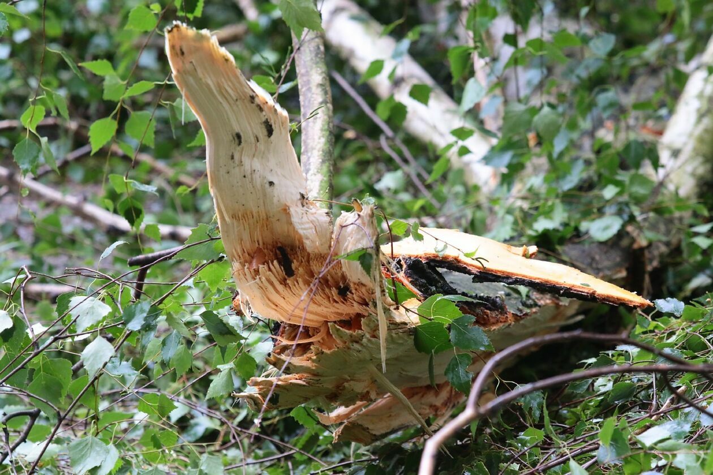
So how far away from us is the exposed wood core in this picture (m)? -> 0.948
Could you check if point (x=323, y=238) is closer to the camera than 2 m? Answer yes or no. -> yes
Depth to point (x=35, y=360), please. [m] -> 1.012
